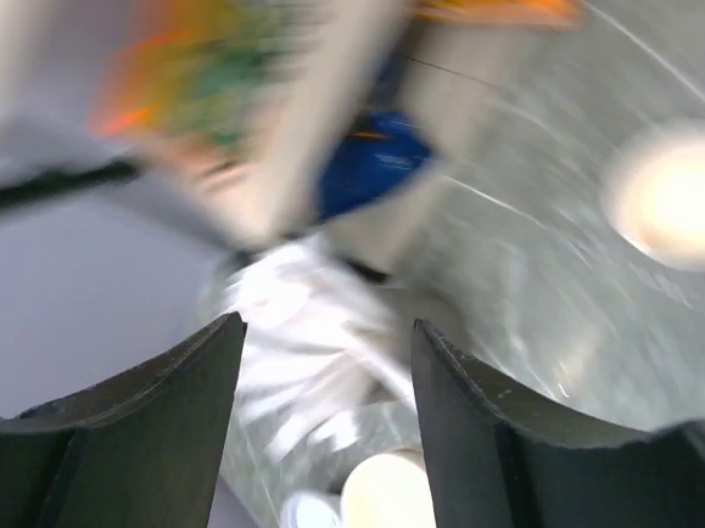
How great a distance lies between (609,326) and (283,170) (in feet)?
1.049

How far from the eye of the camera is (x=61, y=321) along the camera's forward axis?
0.604 meters

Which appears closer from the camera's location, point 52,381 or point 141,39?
point 141,39

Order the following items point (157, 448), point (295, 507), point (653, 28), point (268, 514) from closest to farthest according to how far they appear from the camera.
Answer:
1. point (157, 448)
2. point (653, 28)
3. point (295, 507)
4. point (268, 514)

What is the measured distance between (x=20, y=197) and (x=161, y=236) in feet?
1.224

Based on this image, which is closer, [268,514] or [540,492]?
[540,492]

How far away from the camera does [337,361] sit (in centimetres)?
38.0

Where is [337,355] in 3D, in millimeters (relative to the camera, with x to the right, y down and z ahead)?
(-12, 78, 403)

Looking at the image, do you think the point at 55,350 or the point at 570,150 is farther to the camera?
the point at 55,350

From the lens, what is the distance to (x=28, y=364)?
601mm

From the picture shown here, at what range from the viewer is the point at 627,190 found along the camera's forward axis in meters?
0.344

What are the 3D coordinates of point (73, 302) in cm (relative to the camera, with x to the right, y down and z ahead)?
(-36.0, 4.9, 60.3)

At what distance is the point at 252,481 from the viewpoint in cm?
64.0

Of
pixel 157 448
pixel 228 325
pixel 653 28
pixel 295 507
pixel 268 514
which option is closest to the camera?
pixel 157 448

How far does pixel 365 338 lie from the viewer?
1.295 ft

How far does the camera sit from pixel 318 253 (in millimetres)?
376

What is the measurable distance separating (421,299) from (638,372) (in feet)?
0.653

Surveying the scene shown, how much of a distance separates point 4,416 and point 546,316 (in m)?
0.677

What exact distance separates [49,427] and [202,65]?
33.9 centimetres

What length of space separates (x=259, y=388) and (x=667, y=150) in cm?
35.1

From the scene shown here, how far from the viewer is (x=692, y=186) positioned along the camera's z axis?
0.335 meters

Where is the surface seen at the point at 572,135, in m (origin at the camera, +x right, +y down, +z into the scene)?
(0.218, -0.127, 0.475)

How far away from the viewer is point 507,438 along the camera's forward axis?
2.50 inches
